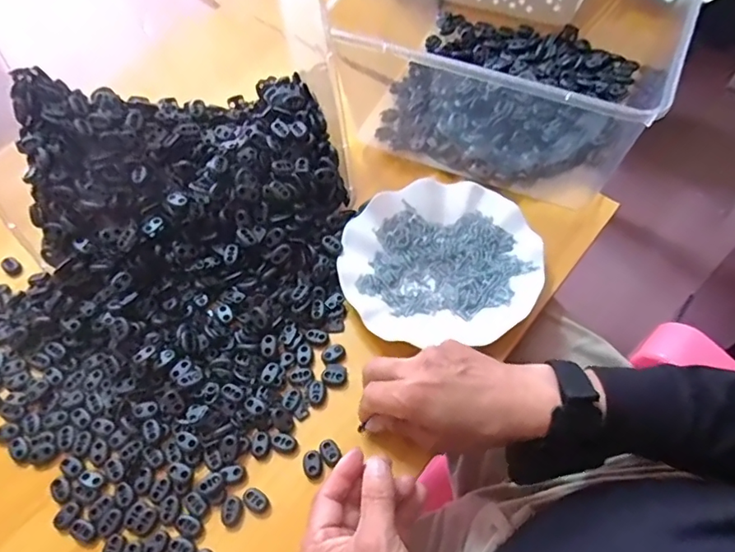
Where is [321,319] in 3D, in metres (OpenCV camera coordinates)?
(-0.041, 0.041, 0.464)

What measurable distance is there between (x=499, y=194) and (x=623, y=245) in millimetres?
738

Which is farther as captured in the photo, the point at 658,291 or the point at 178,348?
the point at 658,291

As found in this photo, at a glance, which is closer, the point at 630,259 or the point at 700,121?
the point at 630,259

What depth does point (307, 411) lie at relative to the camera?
0.423 meters

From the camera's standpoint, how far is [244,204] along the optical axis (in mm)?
486

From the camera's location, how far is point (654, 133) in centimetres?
168.8

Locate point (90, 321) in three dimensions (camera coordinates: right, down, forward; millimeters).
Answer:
(-241, 42, 457)

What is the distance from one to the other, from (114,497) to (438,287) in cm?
32.1

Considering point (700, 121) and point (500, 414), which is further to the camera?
point (700, 121)

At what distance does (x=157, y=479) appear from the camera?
0.394 m

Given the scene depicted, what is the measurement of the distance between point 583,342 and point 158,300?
1.294 feet

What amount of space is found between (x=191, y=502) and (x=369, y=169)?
15.22 inches

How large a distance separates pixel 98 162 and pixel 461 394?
1.274ft

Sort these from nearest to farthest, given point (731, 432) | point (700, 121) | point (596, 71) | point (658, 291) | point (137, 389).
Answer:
point (731, 432), point (137, 389), point (596, 71), point (658, 291), point (700, 121)

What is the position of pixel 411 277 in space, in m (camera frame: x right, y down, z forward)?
(0.041, 0.004, 0.489)

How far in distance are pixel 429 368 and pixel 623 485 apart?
174 millimetres

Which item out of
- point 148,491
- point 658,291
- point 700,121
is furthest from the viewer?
point 700,121

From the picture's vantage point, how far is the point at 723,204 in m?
1.324

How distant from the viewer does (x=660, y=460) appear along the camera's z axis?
0.358 meters

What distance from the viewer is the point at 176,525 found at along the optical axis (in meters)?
0.375

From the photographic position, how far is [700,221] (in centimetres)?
133.6

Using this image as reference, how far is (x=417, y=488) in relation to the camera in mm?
354
